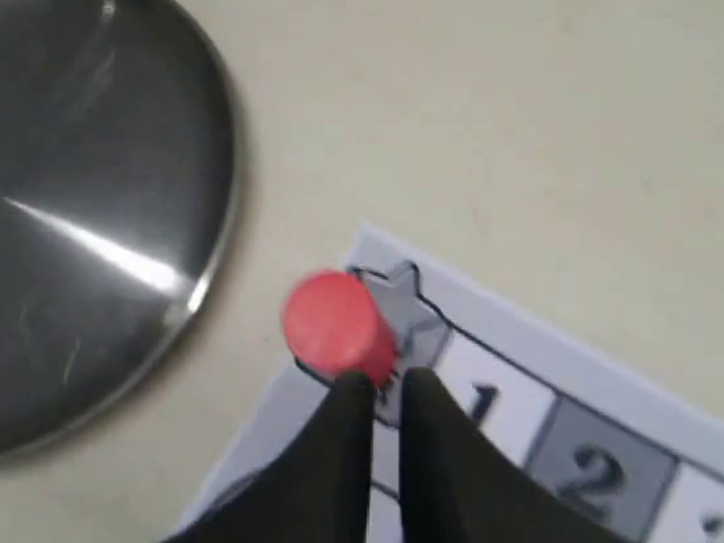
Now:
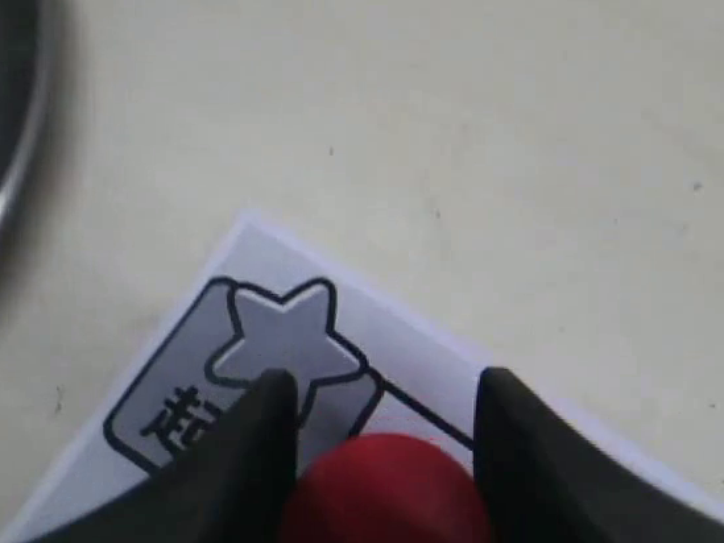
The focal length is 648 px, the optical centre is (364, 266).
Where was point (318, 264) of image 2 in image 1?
[408, 255]
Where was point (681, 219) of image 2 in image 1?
[643, 213]
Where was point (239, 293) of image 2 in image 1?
[363, 275]
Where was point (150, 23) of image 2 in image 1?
[297, 117]
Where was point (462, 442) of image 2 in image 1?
[503, 357]
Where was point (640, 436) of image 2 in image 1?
[619, 349]
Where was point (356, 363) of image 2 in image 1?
[435, 314]
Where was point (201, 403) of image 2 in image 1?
hidden
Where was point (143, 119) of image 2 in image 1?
[296, 176]
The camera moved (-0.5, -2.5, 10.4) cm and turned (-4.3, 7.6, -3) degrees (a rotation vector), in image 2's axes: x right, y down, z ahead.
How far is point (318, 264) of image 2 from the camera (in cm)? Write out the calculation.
In image 1: (408, 255)
Lens distortion: small
With the camera's turn undone = (408, 255) rotated by (4.3, -7.6, 3) degrees = (324, 206)
Parallax in y = 206 - 264 = -58 px
Pixels from centre = 206 - 266 = -60 px
Depth = (focal length · move down - pixels from centre · move ahead) / parallax = (648 · (-2.5) - (-60) · 10.4) / (-58) = (-1620 - (-624)) / (-58) = -996 / (-58) = 17.2 cm
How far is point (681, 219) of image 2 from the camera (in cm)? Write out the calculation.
In image 1: (643, 213)
Lens distortion: small
With the camera's turn undone = (643, 213) rotated by (4.3, -7.6, 3) degrees = (551, 179)
Parallax in x = 551 - 681 = -130 px
Pixels from centre = 551 - 364 = 187 px
Depth = (focal length · move right - pixels from centre · move ahead) / parallax = (648 · (-0.5) - 187 · 10.4) / (-130) = (-324 - 1944.8) / (-130) = -2268.8 / (-130) = 17.5 cm
